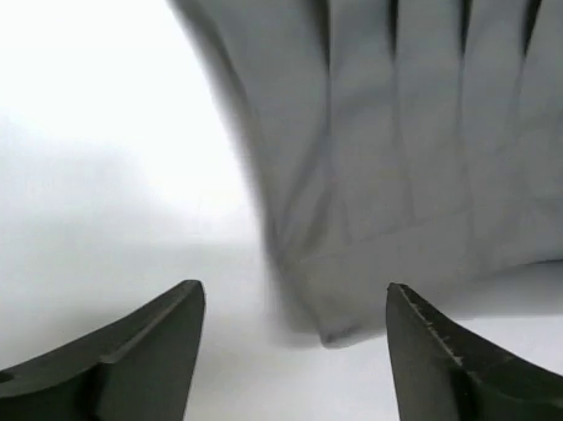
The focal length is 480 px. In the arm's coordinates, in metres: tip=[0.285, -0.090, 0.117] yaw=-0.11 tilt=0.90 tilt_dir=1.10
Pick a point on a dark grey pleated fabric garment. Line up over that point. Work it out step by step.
Dark grey pleated fabric garment: pixel (480, 124)
Spot straight below the gripper: (218, 259)
Offset right in the picture ≈ 0.158 m
Offset up in the picture ≈ 0.077 m
Picture right, in the arm's axes = (cos(yaw), sin(yaw)) = (cos(-0.11), sin(-0.11)) = (0.994, -0.110)
Picture up, in the arm's axes = (-sin(yaw), cos(yaw)) = (0.110, 0.994)
Move = offset right × picture right + offset up × picture up = 0.158 × (0.994, -0.110) + 0.077 × (0.110, 0.994) = (0.166, 0.059) m
Target = tip + move = (0.285, -0.090) + (0.166, 0.059) = (0.451, -0.031) m
Distance to move = √(0.166² + 0.059²) = 0.176 m
Already lined up (within 0.02 m)? 0.176 ≥ 0.02, so no
